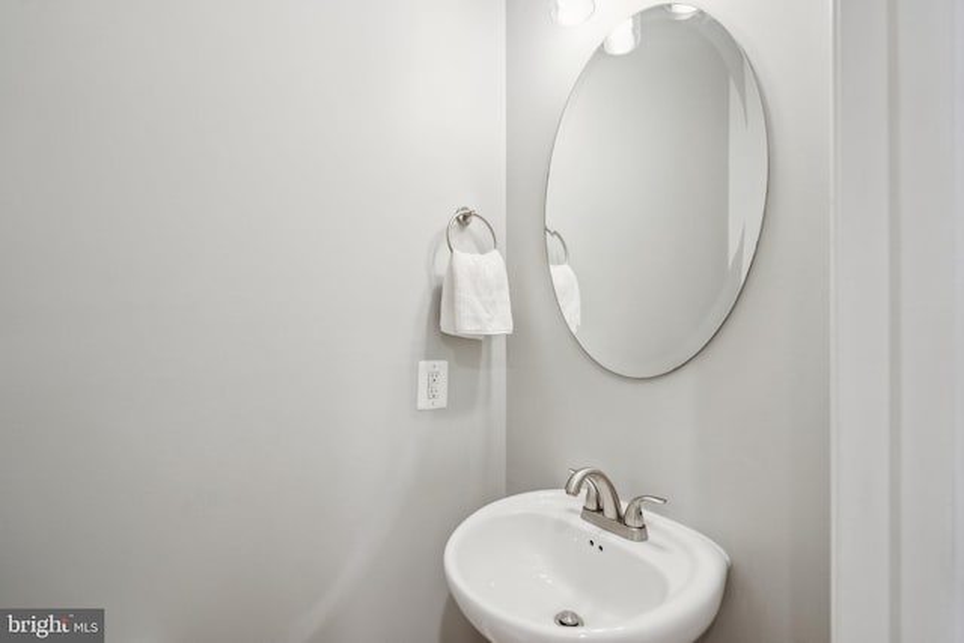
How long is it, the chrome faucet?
about 18.8 centimetres
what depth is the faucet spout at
about 108.5 centimetres
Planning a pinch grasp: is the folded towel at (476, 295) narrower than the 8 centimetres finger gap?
no
